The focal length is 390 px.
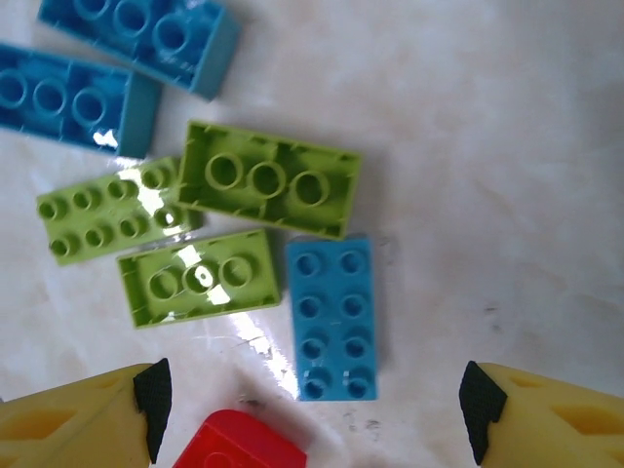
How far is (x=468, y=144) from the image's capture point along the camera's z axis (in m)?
0.151

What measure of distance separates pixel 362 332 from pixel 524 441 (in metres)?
0.080

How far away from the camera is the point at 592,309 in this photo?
154mm

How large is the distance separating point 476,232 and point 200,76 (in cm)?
12.2

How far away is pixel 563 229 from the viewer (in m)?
0.151

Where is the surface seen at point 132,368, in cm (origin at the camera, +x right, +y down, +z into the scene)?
(-4.0, 2.9, 8.5)

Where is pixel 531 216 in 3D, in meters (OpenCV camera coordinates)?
(0.088, -0.008, 0.152)

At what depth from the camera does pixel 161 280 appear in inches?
6.51

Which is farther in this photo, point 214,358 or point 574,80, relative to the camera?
point 214,358

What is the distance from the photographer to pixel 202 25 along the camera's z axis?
14.0 cm

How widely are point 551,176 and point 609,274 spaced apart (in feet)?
0.151

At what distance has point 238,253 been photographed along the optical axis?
0.158m

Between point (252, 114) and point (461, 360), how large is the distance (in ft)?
0.446

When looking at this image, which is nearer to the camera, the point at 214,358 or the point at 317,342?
the point at 317,342

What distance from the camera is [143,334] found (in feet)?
0.576

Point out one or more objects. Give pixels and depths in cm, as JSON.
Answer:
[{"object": "red brick", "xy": [253, 444], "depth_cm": 15.7}, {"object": "blue brick", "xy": [331, 316], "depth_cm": 14.7}]

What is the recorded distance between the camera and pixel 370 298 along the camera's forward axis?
14.5 cm
